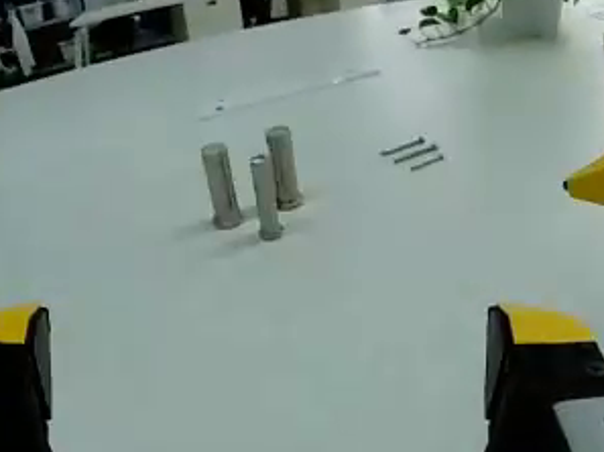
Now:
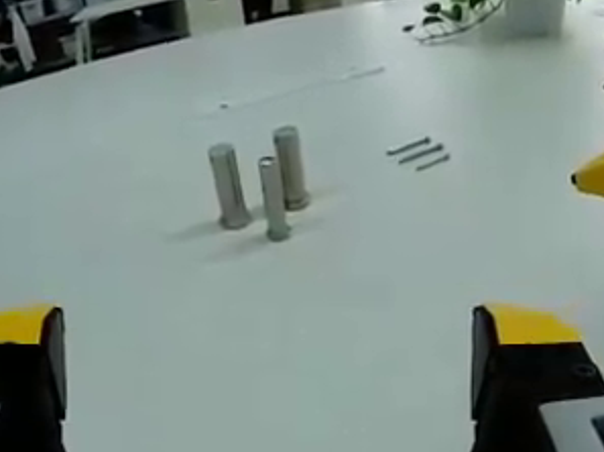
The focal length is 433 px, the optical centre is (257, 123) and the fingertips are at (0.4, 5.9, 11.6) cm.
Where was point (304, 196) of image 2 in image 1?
[296, 196]
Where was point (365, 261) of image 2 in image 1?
[355, 262]
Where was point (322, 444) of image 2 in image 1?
[311, 444]
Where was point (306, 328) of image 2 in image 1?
[294, 327]
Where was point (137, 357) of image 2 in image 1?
[126, 354]
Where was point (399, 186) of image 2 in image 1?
[393, 186]
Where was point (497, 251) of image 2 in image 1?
[489, 256]
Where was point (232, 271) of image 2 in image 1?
[226, 270]
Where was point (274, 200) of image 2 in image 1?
[266, 200]
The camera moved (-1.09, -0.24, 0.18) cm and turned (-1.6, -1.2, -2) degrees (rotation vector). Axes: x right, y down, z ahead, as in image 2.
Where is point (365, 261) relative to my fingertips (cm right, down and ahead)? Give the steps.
In image 1: (355, 262)
Lens distortion: too large to triangulate
Depth ≈ 27.4 cm
Right of the camera ≈ 7.2 cm
Down from the camera ≈ 9.3 cm
From the fingertips = (right, down, depth) − fingertips = (7.2, 9.3, 27.4) − (0.4, 5.9, 11.6) = (6.8, 3.4, 15.8) cm
Would closing now pinch that exact spot? no
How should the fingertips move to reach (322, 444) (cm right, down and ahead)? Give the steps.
In image 1: (311, 444)
Lens distortion: too large to triangulate
Depth ≈ 15.7 cm
Right of the camera ≈ 3.0 cm
Down from the camera ≈ 14.8 cm
From the fingertips = (right, down, depth) − fingertips = (3.0, 14.8, 15.7) − (0.4, 5.9, 11.6) = (2.6, 8.9, 4.1) cm
Would closing now pinch that exact spot? no
